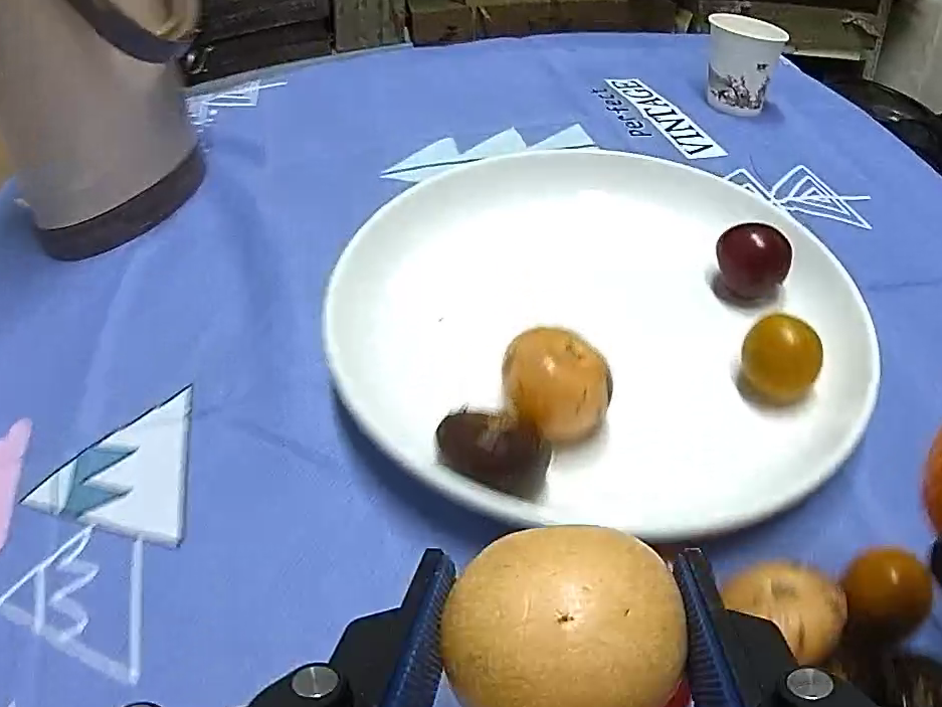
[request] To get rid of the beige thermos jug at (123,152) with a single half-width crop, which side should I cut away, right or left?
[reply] left
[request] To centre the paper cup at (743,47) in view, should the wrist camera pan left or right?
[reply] right
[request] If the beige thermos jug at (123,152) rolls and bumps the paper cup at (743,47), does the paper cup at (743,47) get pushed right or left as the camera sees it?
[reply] right
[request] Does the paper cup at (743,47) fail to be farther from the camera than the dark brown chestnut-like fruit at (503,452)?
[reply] no
